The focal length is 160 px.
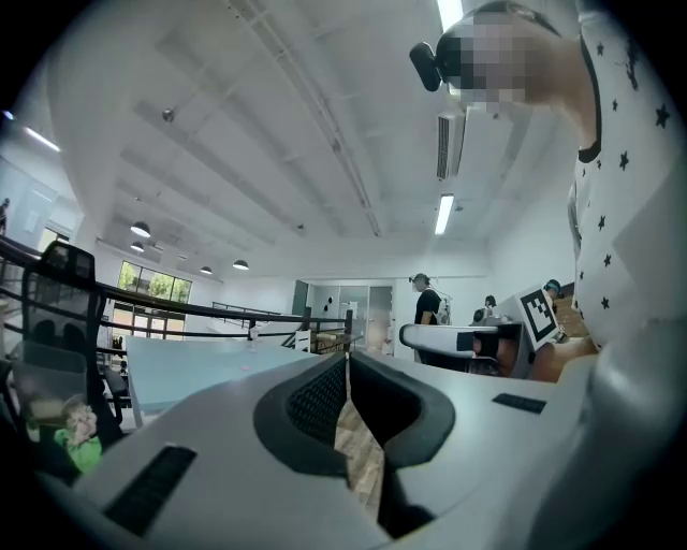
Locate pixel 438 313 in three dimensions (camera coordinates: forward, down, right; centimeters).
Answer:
(187.6, 51.9, 118.6)

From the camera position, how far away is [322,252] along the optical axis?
5.253m

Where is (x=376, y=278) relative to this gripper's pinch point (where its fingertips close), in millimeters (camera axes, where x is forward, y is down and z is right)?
(4362, 119, 850)

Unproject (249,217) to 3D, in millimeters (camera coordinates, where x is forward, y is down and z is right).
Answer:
(4472, -1711, -2973)

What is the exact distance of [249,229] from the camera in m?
4.919

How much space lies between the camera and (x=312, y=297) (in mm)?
6646

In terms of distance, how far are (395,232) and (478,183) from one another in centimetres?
251.1

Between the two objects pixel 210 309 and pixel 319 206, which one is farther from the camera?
pixel 319 206

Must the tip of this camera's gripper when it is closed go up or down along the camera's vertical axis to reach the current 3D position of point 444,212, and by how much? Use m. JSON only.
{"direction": "up", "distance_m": 1.091}

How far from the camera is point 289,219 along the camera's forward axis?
4649mm

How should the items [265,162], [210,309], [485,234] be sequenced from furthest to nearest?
[485,234], [265,162], [210,309]

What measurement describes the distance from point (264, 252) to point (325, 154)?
4.942 metres

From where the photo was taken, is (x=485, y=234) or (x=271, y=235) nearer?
(x=485, y=234)

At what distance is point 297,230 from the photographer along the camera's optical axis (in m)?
5.132

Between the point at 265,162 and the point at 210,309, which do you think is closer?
the point at 210,309

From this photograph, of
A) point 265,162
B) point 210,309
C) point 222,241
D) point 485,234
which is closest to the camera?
point 210,309

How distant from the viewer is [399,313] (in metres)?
3.962

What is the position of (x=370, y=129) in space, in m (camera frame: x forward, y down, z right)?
(1.833, -2.017, 0.357)

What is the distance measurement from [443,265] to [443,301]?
2328mm

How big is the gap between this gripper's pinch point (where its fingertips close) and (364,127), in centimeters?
270.7

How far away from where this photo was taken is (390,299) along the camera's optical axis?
5934 millimetres

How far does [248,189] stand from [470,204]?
500.3cm

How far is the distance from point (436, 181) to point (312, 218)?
10.704ft

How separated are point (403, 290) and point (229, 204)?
5319mm

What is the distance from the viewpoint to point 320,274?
5099mm

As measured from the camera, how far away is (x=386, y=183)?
281.2 centimetres

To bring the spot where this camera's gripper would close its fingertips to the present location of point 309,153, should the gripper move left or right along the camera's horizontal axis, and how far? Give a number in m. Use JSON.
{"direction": "left", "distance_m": 0.614}
